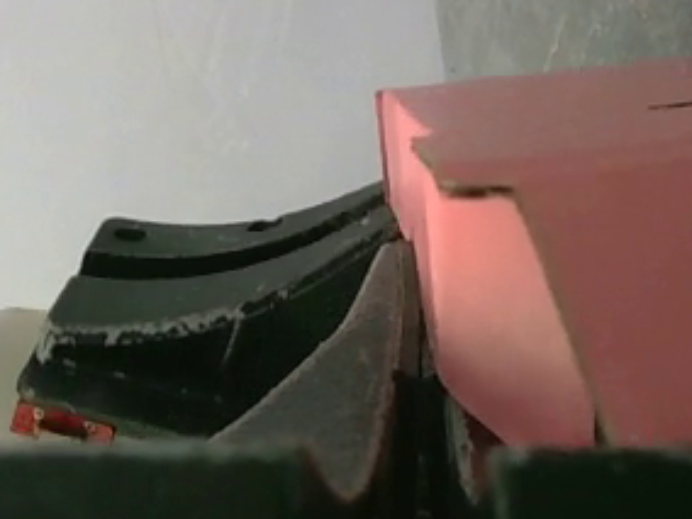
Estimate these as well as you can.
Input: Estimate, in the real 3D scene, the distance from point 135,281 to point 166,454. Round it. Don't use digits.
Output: Seven inches
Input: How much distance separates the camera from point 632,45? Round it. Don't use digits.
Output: Ten inches
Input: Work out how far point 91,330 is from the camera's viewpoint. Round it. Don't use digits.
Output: Eight inches
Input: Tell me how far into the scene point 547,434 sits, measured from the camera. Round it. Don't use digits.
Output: Three inches
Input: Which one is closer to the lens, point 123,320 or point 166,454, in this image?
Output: Point 166,454
